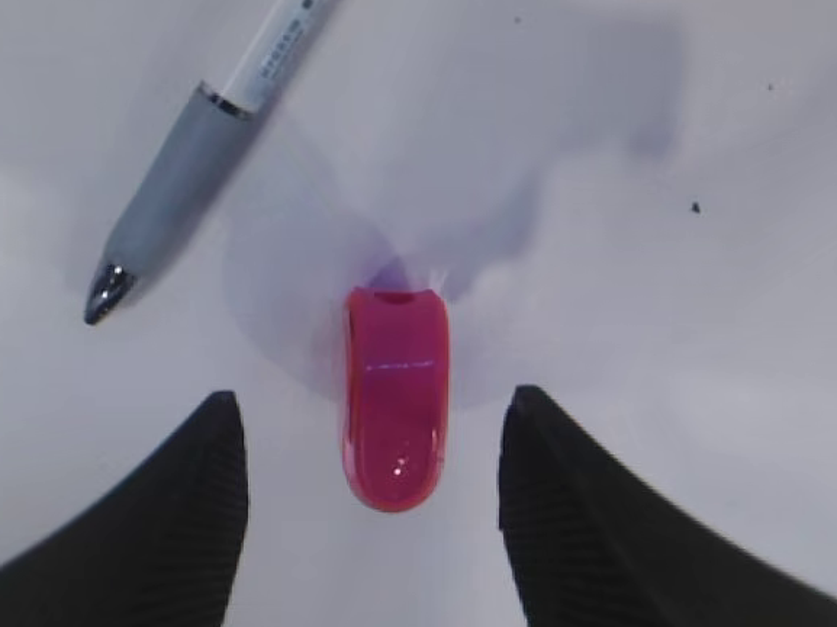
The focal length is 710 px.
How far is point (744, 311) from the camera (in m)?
0.165
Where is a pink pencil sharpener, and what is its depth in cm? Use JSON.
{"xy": [396, 395], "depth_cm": 13.1}
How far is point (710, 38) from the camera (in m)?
0.145
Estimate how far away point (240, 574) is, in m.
0.182
